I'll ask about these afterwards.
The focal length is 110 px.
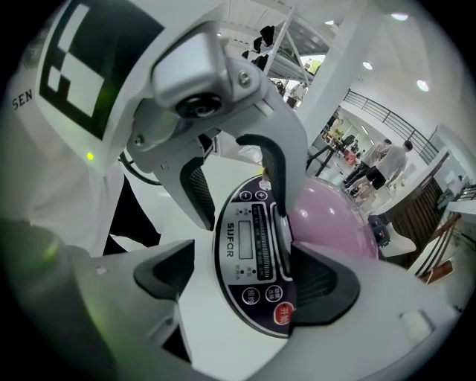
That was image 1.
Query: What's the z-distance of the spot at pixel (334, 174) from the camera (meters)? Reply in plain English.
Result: The spot at pixel (334, 174) sits about 2.372 m away.
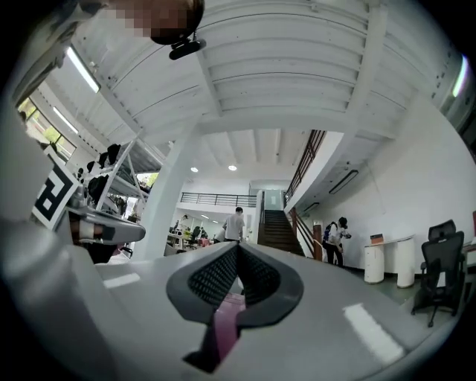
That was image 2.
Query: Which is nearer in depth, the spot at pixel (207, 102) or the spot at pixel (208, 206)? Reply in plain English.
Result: The nearer one is the spot at pixel (207, 102).
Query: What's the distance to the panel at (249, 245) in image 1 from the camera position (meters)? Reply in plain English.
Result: Around 0.105 m.
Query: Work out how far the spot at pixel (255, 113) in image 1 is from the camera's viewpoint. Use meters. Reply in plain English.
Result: The camera is 0.069 m from the spot at pixel (255, 113) in image 1.
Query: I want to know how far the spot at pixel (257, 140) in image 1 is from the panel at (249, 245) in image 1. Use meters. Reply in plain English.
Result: ~0.097 m
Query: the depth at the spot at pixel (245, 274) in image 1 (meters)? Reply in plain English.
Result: 0.088 m.
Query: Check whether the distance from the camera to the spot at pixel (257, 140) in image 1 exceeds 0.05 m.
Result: Yep.
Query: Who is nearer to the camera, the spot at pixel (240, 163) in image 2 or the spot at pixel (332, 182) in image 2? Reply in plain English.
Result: Going with the spot at pixel (332, 182) in image 2.
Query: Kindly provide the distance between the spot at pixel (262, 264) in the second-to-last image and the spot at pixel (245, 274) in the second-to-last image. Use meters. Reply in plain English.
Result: Just about 0.019 m.
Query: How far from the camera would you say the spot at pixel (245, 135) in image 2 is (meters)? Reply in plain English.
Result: It's 5.615 m away.
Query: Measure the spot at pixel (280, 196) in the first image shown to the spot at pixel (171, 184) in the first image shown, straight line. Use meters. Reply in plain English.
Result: 0.112 m
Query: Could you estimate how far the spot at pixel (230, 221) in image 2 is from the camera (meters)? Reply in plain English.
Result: Looks like 2.574 m.
